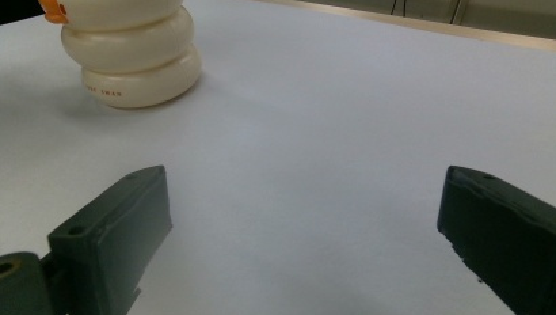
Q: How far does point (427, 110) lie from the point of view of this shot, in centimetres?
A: About 23.3 cm from the camera.
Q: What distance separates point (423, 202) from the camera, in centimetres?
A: The camera is 16.7 cm from point (423, 202).
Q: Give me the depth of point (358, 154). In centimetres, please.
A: Point (358, 154) sits about 19.9 cm away.
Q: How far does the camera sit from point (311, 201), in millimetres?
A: I'd estimate 171 mm.
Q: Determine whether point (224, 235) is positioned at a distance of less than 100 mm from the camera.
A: No.
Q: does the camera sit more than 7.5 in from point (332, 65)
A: Yes.
